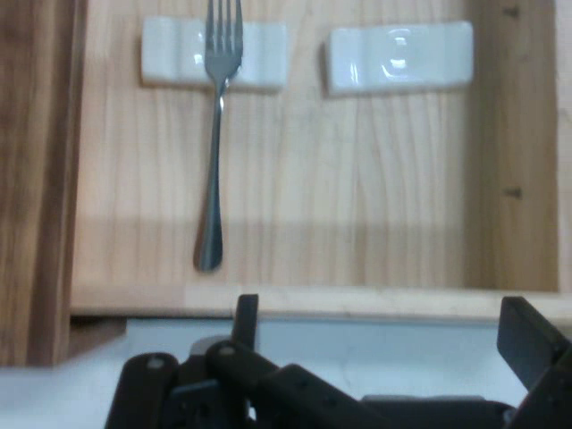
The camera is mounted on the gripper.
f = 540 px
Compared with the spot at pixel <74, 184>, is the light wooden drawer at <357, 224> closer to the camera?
no
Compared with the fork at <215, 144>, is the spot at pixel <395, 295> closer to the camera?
yes
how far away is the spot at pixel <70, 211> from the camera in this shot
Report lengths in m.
0.295
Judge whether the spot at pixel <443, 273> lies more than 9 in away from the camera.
yes
